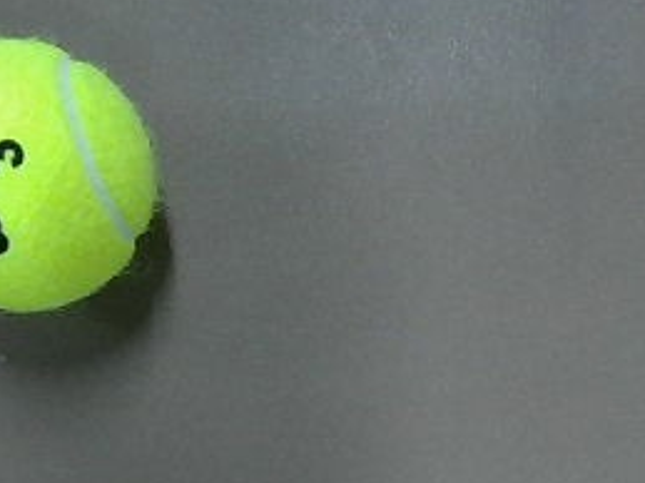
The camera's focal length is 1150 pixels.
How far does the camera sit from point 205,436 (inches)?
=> roughly 13.0 in
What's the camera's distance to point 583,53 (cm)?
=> roughly 33.0 cm
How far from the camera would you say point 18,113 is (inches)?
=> roughly 11.0 in
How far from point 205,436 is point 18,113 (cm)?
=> roughly 10.6 cm
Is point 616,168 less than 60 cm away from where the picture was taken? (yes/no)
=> yes
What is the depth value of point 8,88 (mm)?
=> roughly 282 mm
